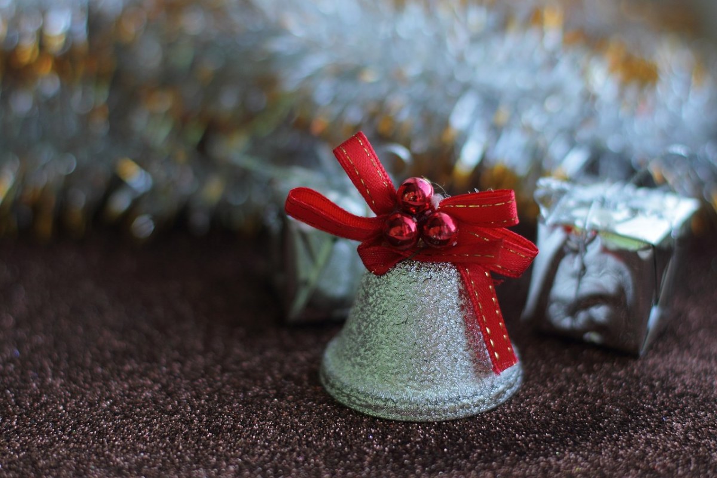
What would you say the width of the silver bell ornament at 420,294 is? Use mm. About 39 millimetres
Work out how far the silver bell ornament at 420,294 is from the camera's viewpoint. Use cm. About 21.1 centimetres
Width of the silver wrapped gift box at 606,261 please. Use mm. About 33 millimetres
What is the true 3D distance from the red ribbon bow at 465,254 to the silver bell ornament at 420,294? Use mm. About 12 millimetres
